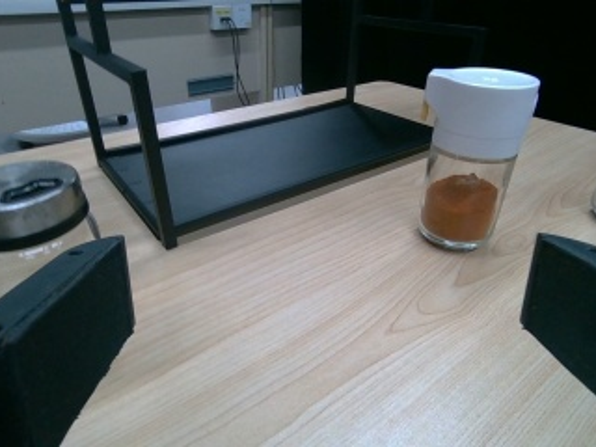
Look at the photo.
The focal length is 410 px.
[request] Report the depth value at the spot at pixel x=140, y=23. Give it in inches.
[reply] Roughly 60 inches.
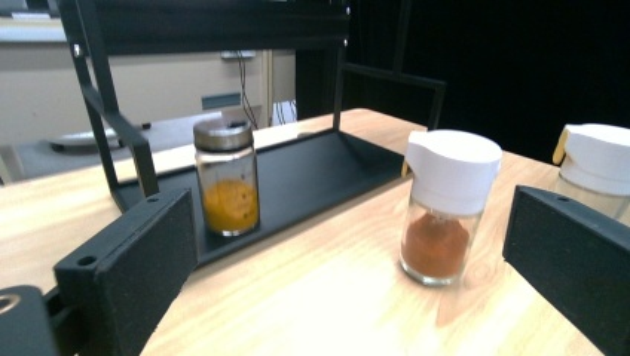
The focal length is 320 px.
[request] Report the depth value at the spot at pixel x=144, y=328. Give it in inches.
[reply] Roughly 3 inches.
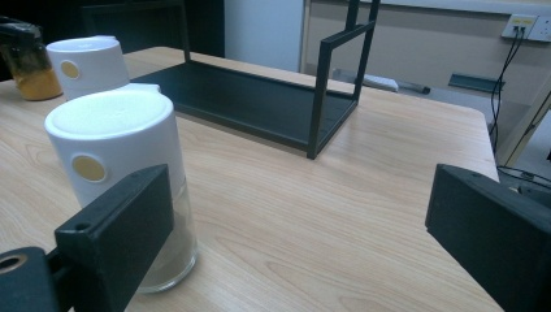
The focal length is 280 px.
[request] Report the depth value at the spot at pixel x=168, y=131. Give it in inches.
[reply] Roughly 6 inches.
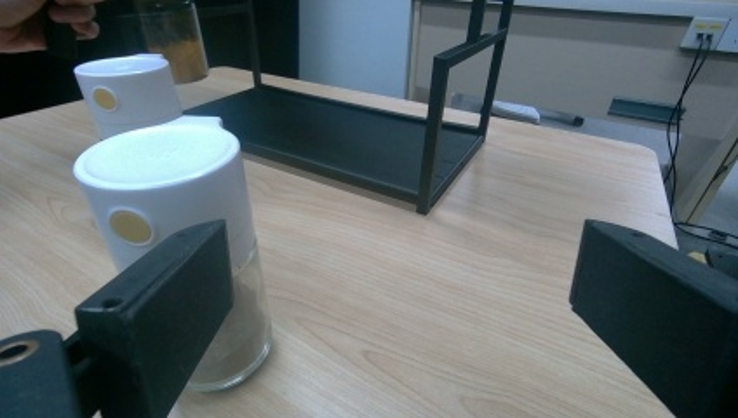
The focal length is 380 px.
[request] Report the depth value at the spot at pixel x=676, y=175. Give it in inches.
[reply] Roughly 60 inches.
